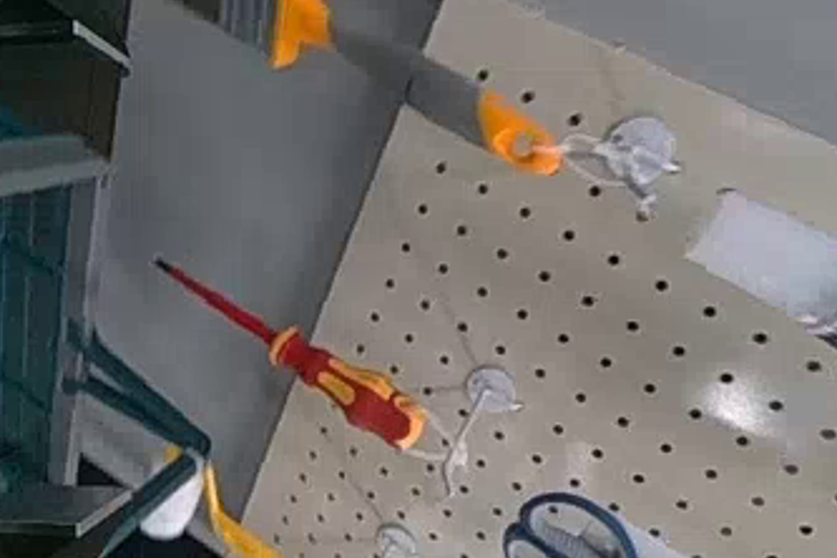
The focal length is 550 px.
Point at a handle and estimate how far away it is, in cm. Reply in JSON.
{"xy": [378, 408], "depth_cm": 30.1}
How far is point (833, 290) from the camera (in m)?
0.188
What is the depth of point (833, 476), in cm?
29.9
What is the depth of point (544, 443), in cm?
36.3
